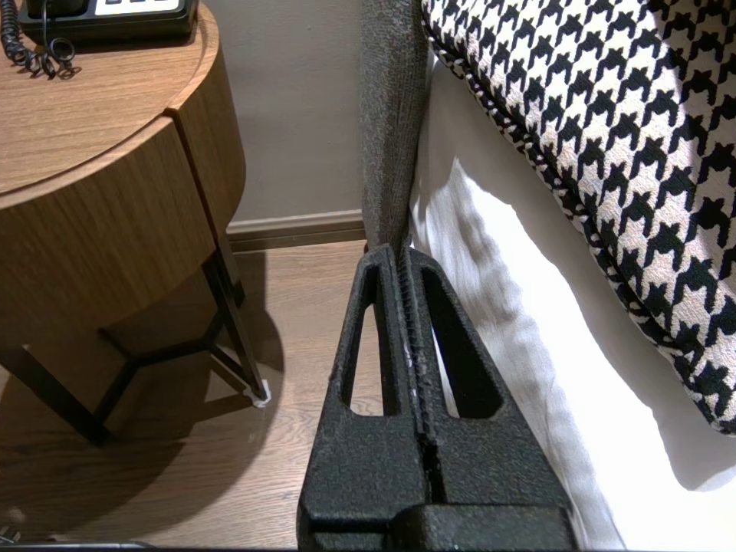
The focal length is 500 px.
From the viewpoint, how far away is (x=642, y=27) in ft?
0.880

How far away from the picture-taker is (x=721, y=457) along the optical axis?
242 millimetres

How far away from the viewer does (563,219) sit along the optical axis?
31.0cm

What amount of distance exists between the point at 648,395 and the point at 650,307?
5.5 cm

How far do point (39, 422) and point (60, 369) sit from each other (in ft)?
0.321

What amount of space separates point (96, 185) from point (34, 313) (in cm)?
13.8

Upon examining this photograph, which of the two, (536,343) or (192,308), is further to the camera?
(192,308)

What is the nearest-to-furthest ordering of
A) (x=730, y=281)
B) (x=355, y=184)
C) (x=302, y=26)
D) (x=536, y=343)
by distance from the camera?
(x=730, y=281)
(x=536, y=343)
(x=302, y=26)
(x=355, y=184)

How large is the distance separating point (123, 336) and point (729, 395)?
0.939 metres

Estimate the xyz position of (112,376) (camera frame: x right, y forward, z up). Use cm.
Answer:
(-46.0, 86.3, -18.2)

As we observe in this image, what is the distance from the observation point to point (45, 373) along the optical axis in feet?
2.120

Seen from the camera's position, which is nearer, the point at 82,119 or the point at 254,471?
the point at 82,119

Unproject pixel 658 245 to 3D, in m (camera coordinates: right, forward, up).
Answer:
(0.134, 0.232, 0.014)

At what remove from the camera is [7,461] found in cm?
77.4

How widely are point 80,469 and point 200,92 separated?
2.205 ft

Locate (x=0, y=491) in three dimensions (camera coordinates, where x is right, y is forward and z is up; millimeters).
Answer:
(-583, 745, -342)

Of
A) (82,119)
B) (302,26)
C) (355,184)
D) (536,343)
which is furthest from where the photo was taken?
(355,184)

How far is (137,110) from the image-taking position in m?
0.391

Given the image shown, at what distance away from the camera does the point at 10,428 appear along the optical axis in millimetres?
806

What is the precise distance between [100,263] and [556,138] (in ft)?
1.168

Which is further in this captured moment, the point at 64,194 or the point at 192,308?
the point at 192,308

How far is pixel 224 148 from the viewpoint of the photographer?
471 mm

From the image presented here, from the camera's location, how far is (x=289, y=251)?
1092 mm
